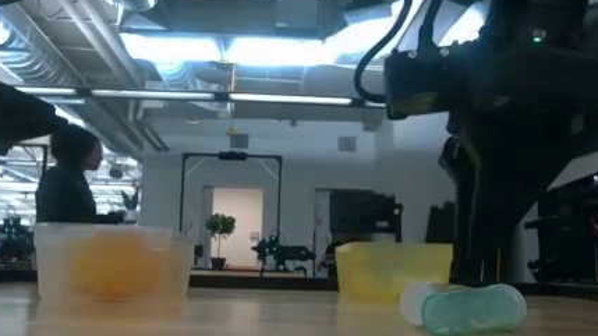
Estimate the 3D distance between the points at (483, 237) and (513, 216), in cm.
2.0
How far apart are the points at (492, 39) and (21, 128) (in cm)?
38.2
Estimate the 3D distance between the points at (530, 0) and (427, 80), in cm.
7.3
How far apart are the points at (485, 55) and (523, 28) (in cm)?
2.7
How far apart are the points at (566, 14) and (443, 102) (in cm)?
8.2
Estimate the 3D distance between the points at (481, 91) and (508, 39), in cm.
8.8
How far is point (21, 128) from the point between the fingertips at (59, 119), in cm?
4.2
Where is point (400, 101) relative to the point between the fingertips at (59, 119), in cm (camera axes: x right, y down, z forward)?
26.9, 0.8, -9.1
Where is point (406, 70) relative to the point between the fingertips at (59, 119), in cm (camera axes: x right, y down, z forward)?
26.6, -0.5, -11.4
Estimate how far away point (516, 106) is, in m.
0.24
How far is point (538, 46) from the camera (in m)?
0.21
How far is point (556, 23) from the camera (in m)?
0.27
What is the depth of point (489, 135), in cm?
25.0
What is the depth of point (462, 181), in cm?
32.4
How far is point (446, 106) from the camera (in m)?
0.32
